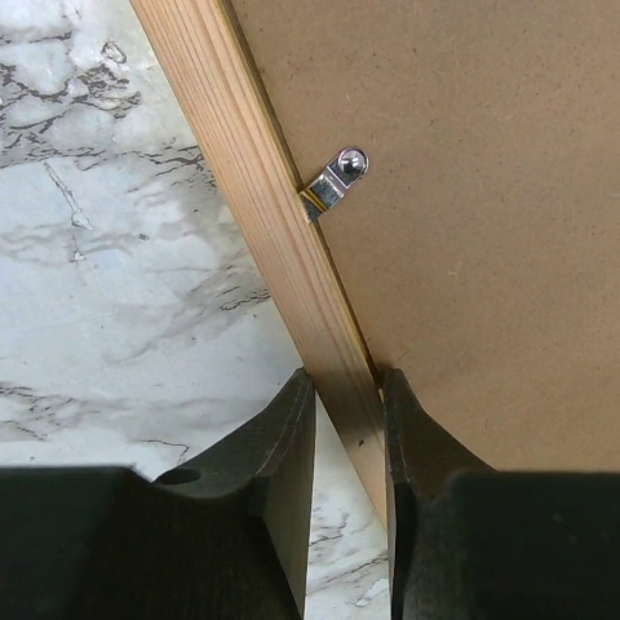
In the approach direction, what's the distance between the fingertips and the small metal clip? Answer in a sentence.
The small metal clip lies ahead of the gripper tips, along the gripper axis, by 2.5 centimeters.
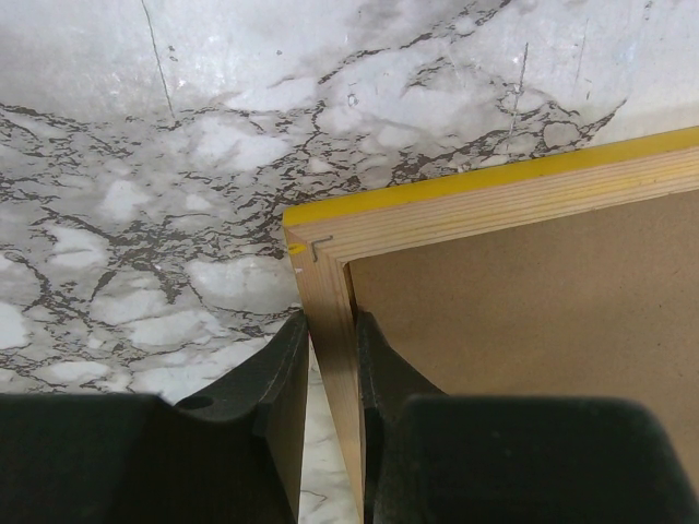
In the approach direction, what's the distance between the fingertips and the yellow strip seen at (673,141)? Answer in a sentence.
The yellow strip seen at (673,141) lies ahead of the gripper tips, along the gripper axis, by 3.9 centimeters.
